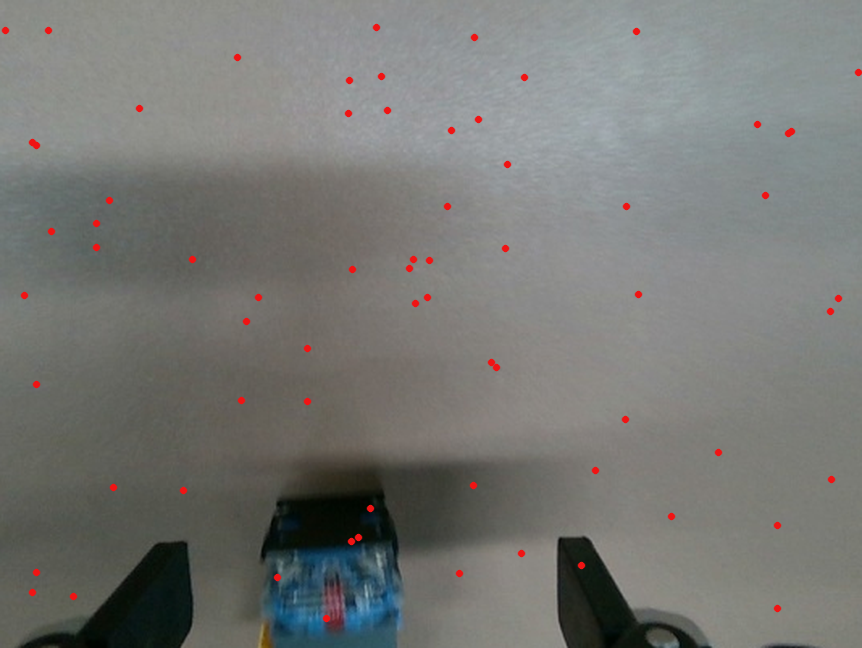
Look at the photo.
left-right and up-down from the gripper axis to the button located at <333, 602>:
Left 0.9 cm, down 0.5 cm.
